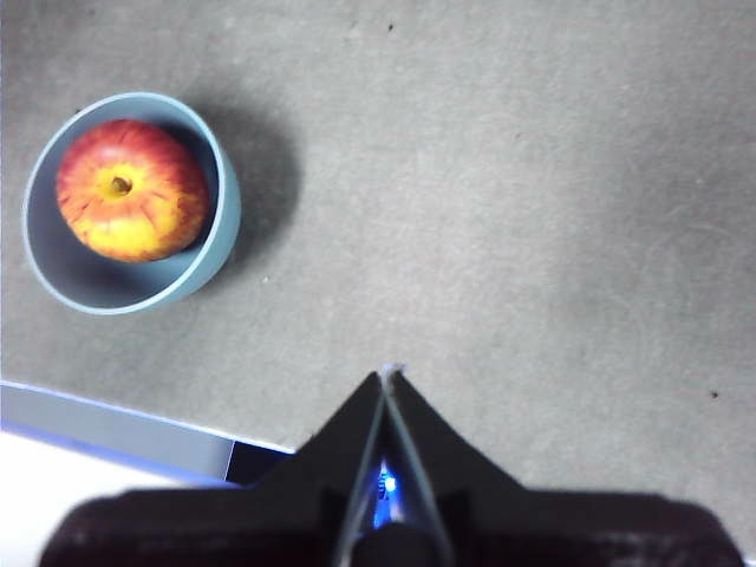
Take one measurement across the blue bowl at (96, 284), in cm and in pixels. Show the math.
Actual span: about 12.2 cm
Edge pixels: (23, 239), (232, 167)
Span in the image = sqrt((232 - 23)^2 + (239 - 167)^2) = 221 px
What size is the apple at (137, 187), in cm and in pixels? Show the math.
Actual span: about 7.1 cm
Edge pixels: (74, 232), (188, 152)
Span in the image = sqrt((188 - 74)^2 + (232 - 152)^2) = 139 px
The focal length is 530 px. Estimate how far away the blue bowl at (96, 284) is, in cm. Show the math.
Distance from the camera = focal length * actual span / span in the image = 530 * 12.2 / 221 = 29.3 cm
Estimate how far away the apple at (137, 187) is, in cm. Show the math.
Distance from the camera = focal length * actual span / span in the image = 530 * 7.1 / 139 = 27.1 cm
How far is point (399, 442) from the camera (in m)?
0.099
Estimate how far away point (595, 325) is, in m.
0.281
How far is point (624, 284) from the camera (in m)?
0.281
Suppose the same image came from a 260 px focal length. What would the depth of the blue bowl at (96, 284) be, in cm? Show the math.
Distance from the camera = focal length * actual span / span in the image = 260 * 12.2 / 221 = 14.4 cm
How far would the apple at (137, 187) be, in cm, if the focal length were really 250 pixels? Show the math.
Distance from the camera = focal length * actual span / span in the image = 250 * 7.1 / 139 = 12.8 cm
